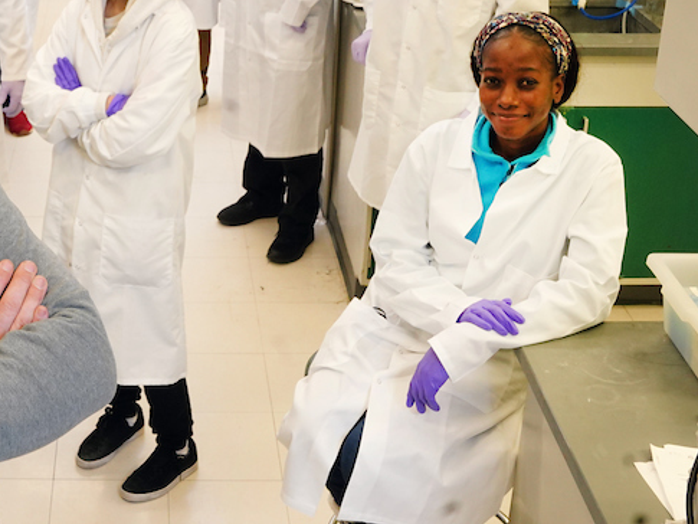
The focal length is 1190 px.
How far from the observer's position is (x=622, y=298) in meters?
3.86

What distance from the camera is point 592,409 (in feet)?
6.07

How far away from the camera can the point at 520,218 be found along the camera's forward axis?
218 centimetres

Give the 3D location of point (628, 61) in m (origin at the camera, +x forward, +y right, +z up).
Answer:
(3.35, 0.74, 0.55)

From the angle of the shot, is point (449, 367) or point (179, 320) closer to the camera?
point (449, 367)

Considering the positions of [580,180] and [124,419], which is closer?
[580,180]

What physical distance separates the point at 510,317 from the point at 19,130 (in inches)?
120

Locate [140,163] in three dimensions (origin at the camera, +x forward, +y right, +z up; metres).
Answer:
(2.54, -0.45, 0.21)

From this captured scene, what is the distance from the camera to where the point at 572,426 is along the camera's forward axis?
181 centimetres

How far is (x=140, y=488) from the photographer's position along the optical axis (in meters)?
2.79

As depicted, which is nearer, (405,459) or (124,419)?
(405,459)

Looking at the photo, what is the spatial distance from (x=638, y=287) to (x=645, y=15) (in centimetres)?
83

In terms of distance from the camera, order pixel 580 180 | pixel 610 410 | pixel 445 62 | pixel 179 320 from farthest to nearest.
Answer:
1. pixel 445 62
2. pixel 179 320
3. pixel 580 180
4. pixel 610 410

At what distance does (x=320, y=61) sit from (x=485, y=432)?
1.81 m

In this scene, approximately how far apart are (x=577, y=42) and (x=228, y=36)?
1209 millimetres

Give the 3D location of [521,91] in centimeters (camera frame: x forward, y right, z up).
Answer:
(217, 30, 30)

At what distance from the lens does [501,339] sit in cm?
205

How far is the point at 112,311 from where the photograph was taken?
2.64 meters

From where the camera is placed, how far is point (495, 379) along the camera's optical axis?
7.10ft

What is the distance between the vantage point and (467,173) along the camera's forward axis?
7.30 feet

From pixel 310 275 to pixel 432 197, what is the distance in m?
1.61

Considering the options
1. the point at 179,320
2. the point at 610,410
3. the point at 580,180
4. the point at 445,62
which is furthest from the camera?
the point at 445,62

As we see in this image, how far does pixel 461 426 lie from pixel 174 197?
33.2 inches
